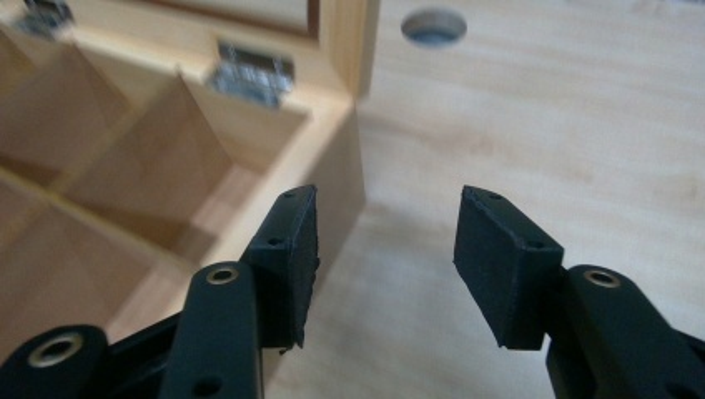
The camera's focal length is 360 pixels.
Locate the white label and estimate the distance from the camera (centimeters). This image doesn't seem to have a white label in it.
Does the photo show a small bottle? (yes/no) no
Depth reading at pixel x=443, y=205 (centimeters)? approximately 19.3cm
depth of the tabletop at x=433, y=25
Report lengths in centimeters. approximately 29.1cm
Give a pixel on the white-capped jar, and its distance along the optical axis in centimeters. I can't spot any white-capped jar.
